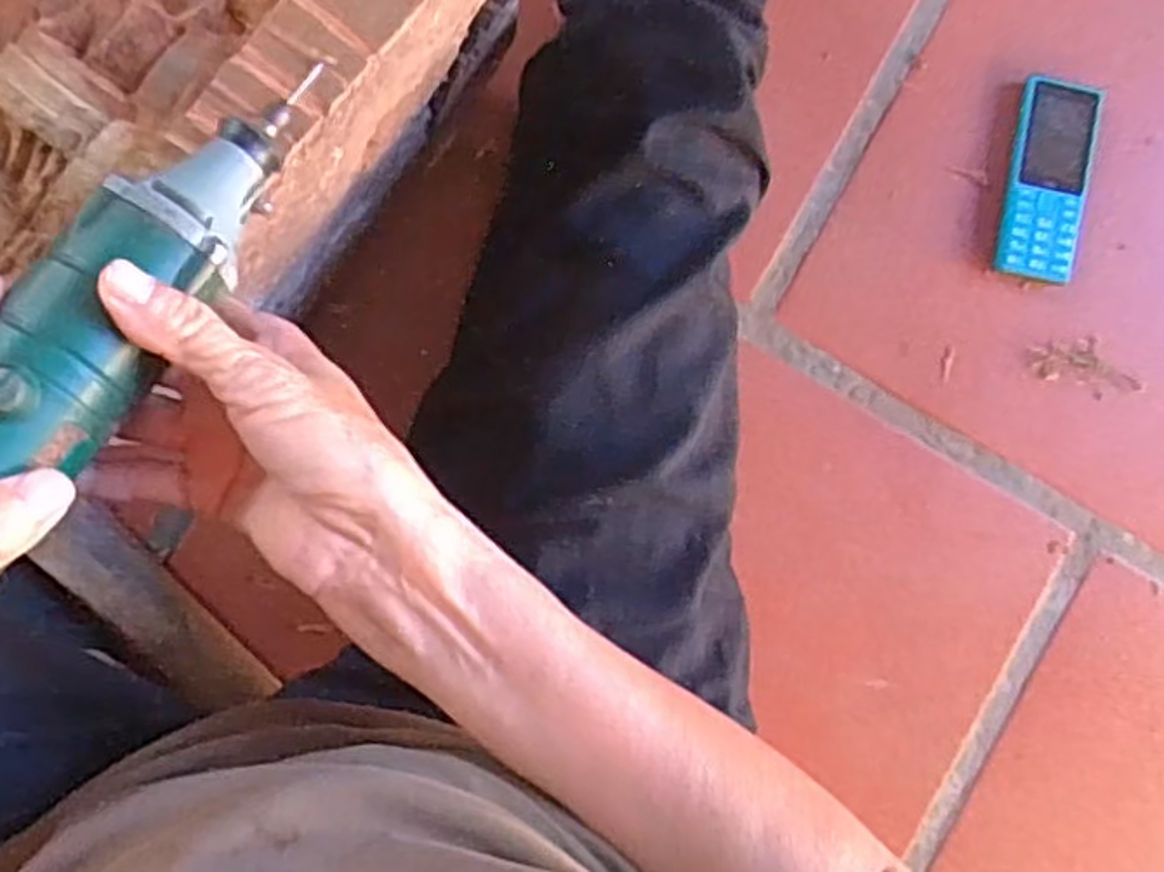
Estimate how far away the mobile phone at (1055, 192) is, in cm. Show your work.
Opposite edges: (1066, 82), (1030, 280)
Physical size parallel to the image plane ≈ 13.0 cm
Apparent size = √((1066 - 1030)² + (280 - 82)²) = 201 px
Focal length ≈ 1000 px
Distance = focal length · physical size / apparent size = 1000 · 13.0 / 201 = 64.7 cm
